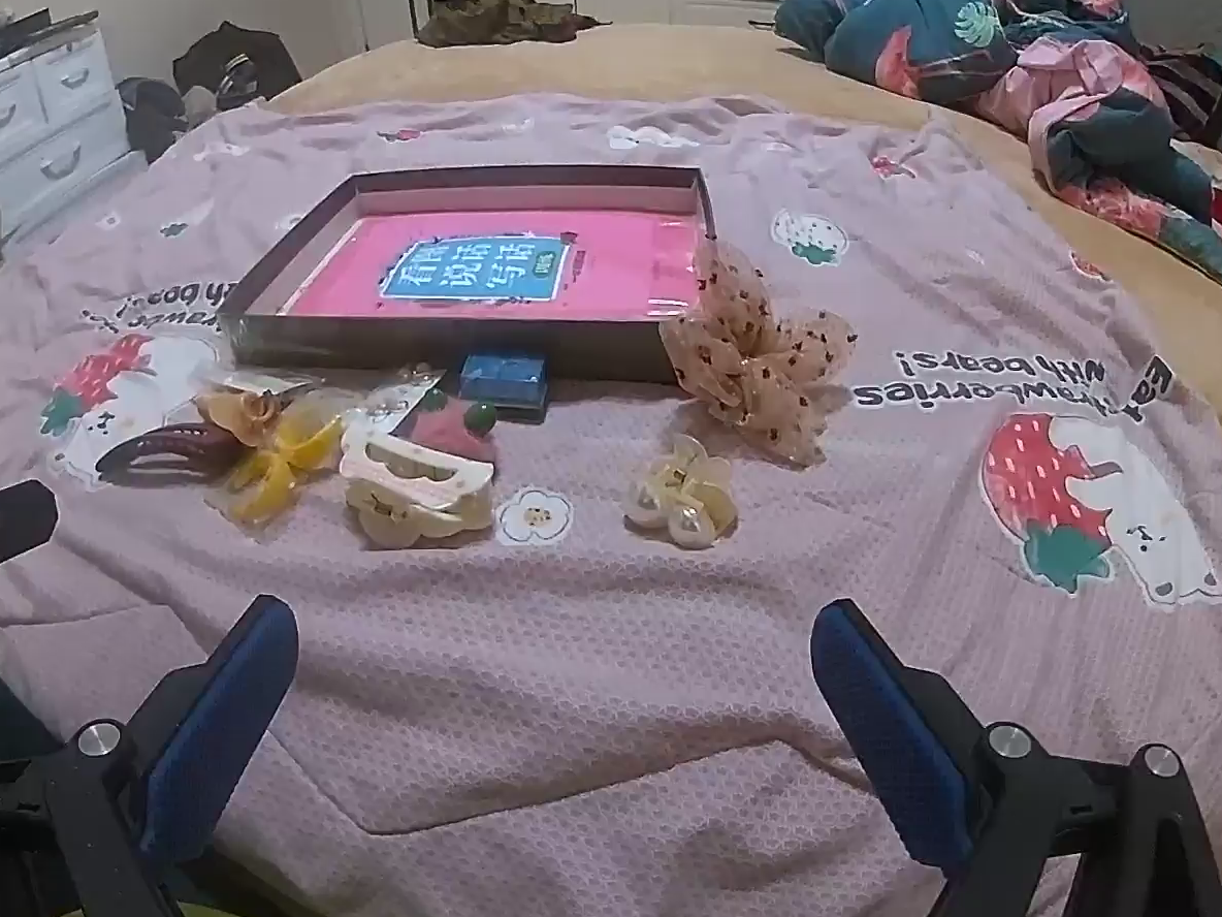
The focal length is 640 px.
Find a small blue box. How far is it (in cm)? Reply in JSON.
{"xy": [511, 382], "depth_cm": 31.9}
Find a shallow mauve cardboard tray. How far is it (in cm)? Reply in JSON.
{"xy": [580, 350], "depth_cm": 33.2}
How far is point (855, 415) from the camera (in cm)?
30.1
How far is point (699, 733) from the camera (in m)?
0.186
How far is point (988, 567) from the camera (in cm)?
22.2
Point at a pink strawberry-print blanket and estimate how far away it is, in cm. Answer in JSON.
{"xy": [551, 755], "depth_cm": 18.5}
